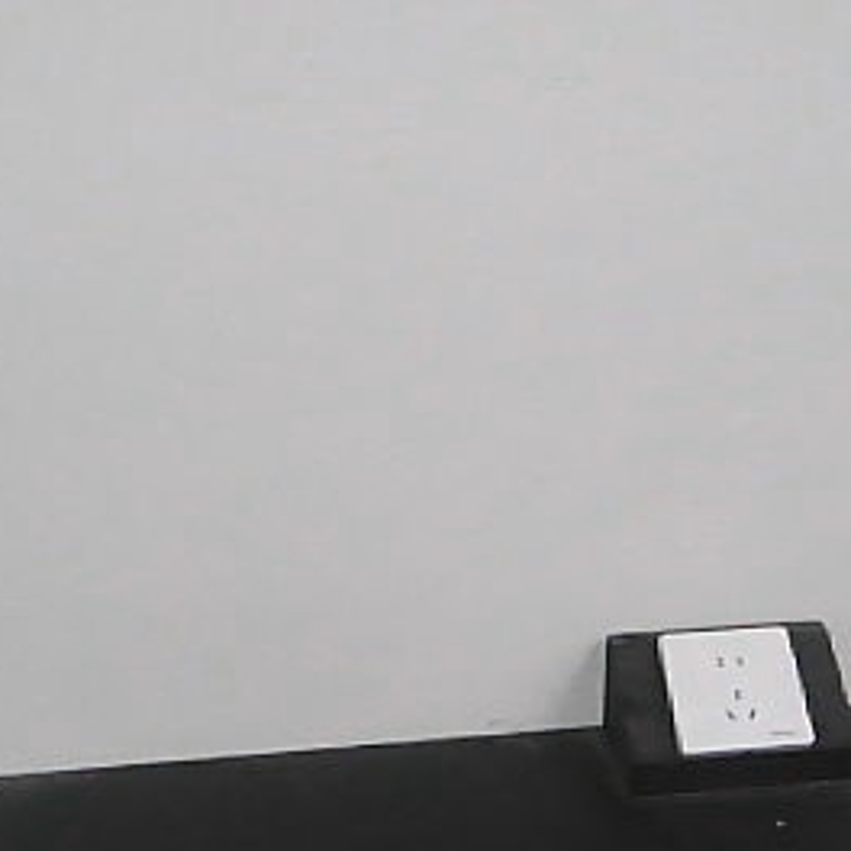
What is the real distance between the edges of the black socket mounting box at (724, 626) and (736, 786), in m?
0.107
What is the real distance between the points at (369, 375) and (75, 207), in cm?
18.6
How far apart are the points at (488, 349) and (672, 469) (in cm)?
14.0
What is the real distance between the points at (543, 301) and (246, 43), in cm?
21.6
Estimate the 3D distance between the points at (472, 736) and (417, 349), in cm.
25.9
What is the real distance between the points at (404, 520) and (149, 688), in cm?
19.2
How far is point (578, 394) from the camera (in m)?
0.960
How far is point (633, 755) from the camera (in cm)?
98.4
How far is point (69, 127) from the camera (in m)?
0.851
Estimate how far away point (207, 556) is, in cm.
96.0
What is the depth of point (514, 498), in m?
0.984
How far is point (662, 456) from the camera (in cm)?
98.6
